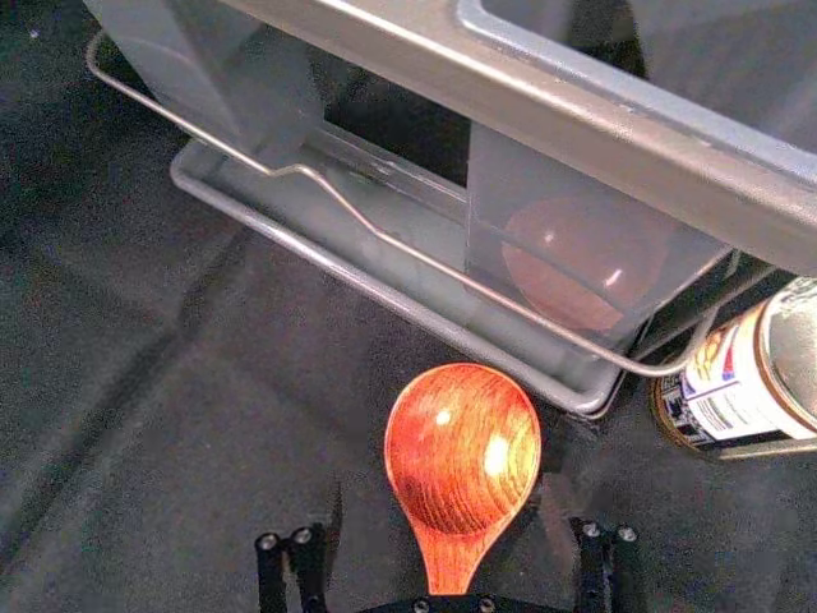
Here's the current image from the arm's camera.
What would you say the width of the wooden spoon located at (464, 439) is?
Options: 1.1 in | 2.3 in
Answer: 2.3 in
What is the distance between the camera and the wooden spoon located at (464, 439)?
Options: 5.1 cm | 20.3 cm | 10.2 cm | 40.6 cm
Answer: 20.3 cm
